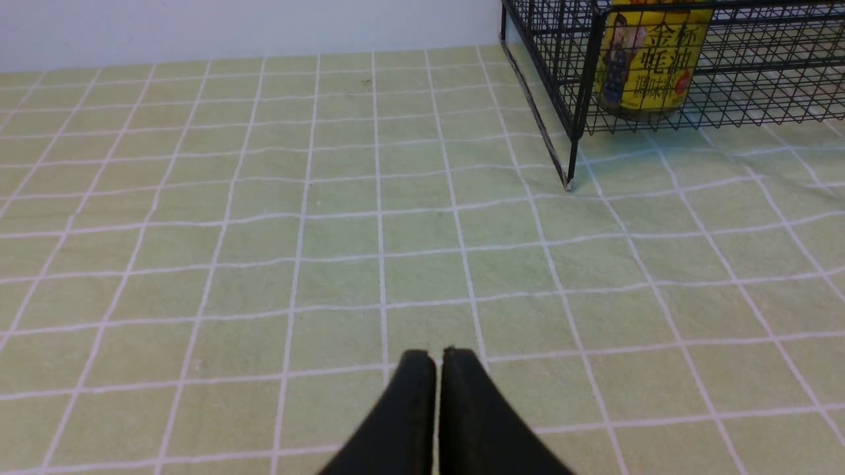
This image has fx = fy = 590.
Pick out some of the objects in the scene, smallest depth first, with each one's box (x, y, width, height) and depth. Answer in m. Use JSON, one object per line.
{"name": "yellow food container", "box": [594, 0, 119, 123], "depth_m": 0.387}
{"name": "black wire mesh shelf", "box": [500, 0, 345, 189], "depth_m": 0.546}

